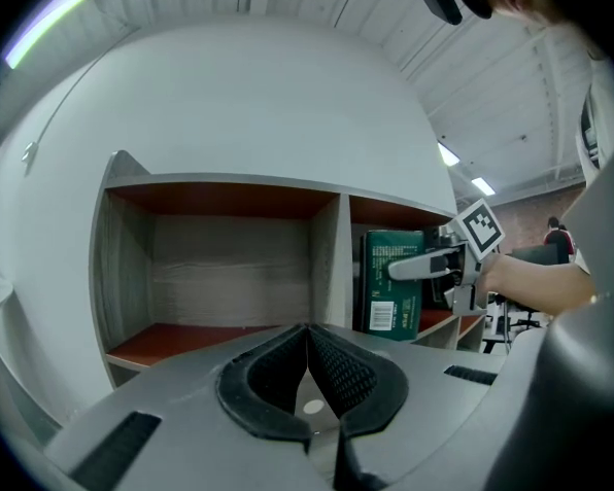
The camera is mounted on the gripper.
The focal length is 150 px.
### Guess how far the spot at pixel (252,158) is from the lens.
29.8cm

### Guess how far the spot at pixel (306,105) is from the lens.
35.5cm

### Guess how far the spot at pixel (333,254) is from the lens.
20.6cm

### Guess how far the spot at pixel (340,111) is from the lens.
38.5cm

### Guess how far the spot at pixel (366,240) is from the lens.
20.0cm

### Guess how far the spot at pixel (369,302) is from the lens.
18.9cm

